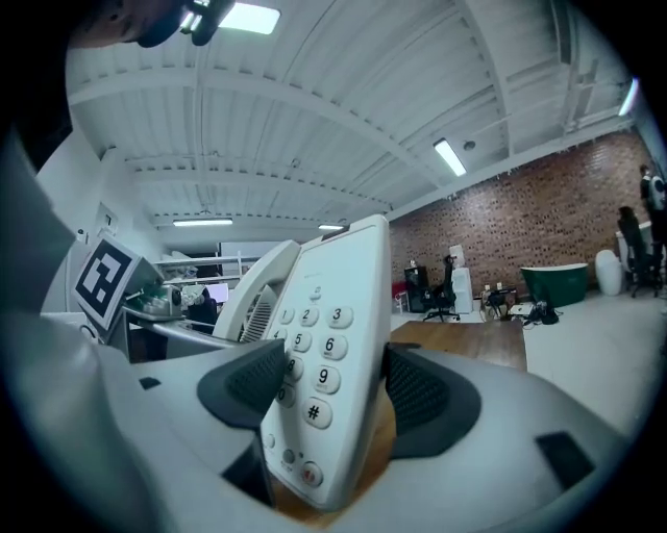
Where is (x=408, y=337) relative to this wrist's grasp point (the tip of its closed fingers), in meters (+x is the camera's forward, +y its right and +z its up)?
(0.531, 0.339, -0.282)

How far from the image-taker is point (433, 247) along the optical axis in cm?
310.8

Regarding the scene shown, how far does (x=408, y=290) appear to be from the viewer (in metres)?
3.279

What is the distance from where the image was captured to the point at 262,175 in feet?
7.020

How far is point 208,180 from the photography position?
1722mm

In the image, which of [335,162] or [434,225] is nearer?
[335,162]

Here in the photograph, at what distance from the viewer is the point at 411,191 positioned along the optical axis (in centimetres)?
319.0

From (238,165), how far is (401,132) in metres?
2.269

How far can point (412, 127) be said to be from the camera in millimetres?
1543

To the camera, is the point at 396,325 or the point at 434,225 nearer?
the point at 396,325

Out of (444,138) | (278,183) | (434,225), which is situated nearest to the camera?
(444,138)

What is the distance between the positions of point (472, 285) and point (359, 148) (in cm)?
314.2

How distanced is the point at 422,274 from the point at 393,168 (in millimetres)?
2237

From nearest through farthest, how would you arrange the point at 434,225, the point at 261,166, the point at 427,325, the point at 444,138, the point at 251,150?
the point at 427,325 < the point at 444,138 < the point at 251,150 < the point at 261,166 < the point at 434,225

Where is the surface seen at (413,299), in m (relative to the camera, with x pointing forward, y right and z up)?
(3.172, 1.706, -0.768)

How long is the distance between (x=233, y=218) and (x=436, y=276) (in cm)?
470.5

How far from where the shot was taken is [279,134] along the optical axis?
4.895 feet

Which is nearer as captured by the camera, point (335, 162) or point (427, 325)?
point (427, 325)

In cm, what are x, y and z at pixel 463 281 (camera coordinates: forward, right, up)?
(230.3, 225.1, -30.9)

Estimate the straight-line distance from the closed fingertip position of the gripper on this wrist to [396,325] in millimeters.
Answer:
2956

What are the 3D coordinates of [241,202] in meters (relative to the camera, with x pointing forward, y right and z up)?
(2.746, -1.849, 1.222)

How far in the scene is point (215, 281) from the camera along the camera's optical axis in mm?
2759

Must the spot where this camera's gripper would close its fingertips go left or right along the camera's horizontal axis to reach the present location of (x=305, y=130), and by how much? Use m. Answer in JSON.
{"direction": "left", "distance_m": 0.330}

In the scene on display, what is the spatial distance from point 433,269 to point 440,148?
2436mm

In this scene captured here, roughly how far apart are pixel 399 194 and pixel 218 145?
11.489 feet

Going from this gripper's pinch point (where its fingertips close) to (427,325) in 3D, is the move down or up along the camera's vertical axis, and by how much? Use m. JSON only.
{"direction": "down", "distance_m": 0.264}

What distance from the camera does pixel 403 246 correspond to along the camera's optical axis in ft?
12.194
